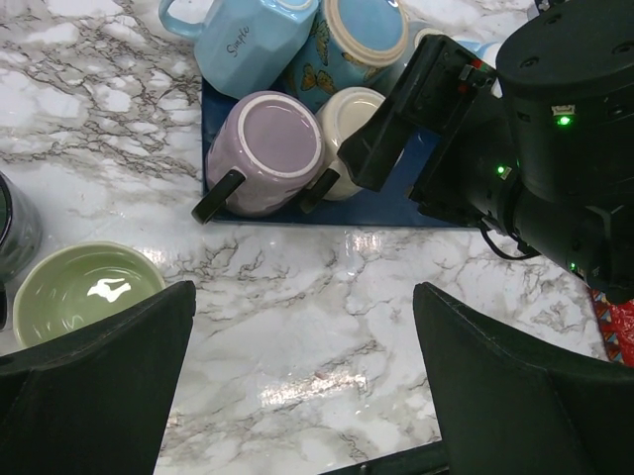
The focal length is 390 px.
1. Report the depth value at the dark blue tray at (369,208).
16.9 in
2. What's the end-to-end length of the lilac mug at (264,153)?
4.5 in
3. Tell me the width of the lilac mug at (264,153) in the real world.
3.2 in
4. Measure the dark blue tray at (369,208) to the lilac mug at (264,153), straight line.
6.6 in
5. What is the distance between the camera and the green mug at (86,282)?
10.9 in
